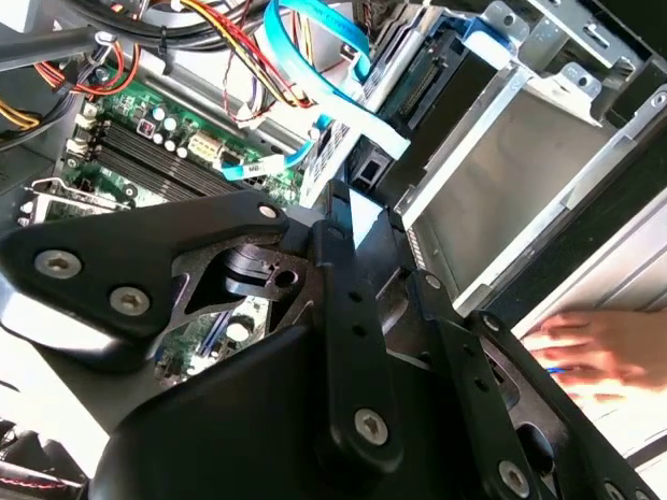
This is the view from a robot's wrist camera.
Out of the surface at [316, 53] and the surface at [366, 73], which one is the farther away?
surface at [316, 53]
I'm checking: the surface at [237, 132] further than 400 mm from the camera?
no
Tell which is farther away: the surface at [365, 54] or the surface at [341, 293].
surface at [365, 54]
